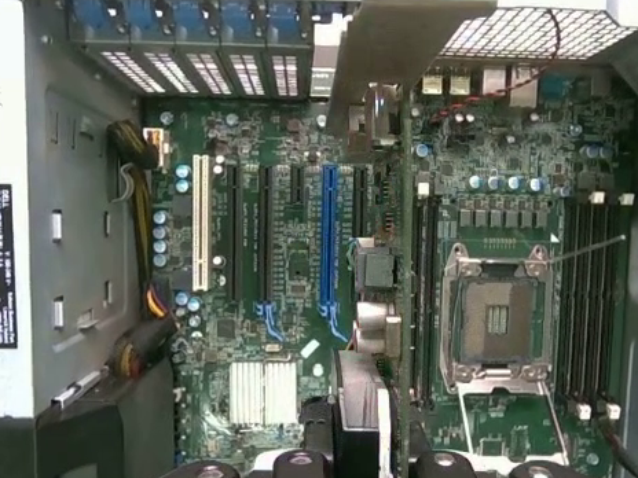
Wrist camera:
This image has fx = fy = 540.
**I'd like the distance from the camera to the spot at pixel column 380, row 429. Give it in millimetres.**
117 millimetres

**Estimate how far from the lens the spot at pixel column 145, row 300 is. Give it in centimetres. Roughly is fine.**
34 centimetres

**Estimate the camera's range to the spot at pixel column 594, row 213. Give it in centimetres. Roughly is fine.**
36 centimetres

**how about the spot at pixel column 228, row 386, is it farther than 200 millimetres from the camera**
yes

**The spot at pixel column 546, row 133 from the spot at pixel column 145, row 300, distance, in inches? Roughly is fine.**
11 inches

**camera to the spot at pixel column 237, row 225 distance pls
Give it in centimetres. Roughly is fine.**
36 centimetres

